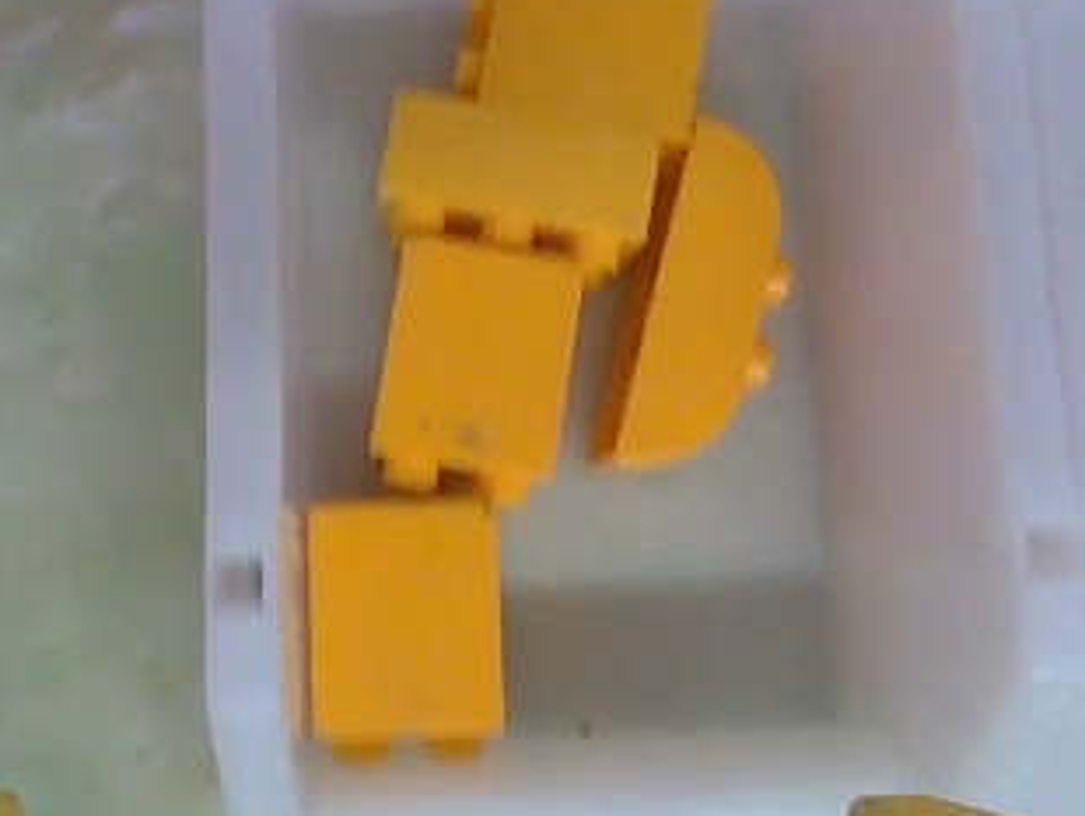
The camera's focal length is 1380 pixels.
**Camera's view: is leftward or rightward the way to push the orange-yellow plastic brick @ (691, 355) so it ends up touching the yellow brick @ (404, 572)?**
Leftward

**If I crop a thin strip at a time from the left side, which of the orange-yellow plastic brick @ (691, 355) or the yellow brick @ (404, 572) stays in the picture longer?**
The orange-yellow plastic brick

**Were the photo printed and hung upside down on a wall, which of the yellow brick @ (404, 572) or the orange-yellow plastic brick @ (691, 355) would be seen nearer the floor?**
The orange-yellow plastic brick

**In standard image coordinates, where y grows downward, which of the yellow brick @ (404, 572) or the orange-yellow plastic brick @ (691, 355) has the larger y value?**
The yellow brick

